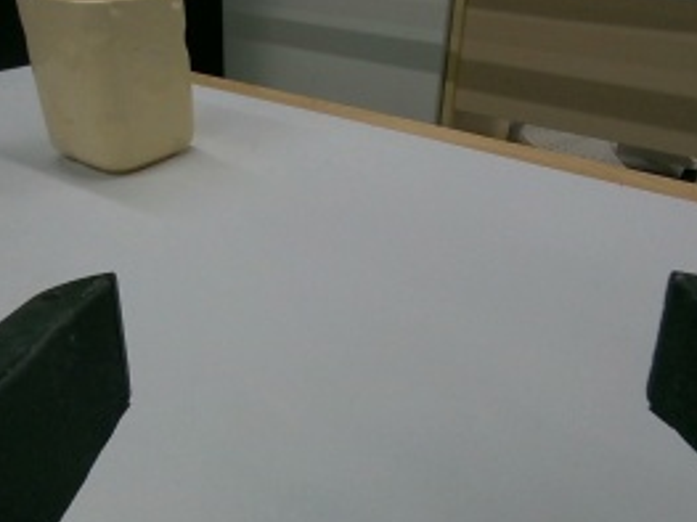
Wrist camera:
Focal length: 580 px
Prompt: Camera-wise, the surface at (x=544, y=91) or the surface at (x=483, y=496), which is closer?
Response: the surface at (x=483, y=496)

Prompt: What depth does the camera see the cup at (x=109, y=67) at (cm)? Roughly is fine. Spell it out.
Response: thirty-four centimetres

Prompt: Find the depth of the surface at (x=96, y=70). Answer in cm. Roughly is fine. Spell it out.
Response: thirty-four centimetres

Prompt: Give me the depth of the surface at (x=237, y=274). Answer in cm. Roughly is fine. Spell it out.
Response: twenty-eight centimetres

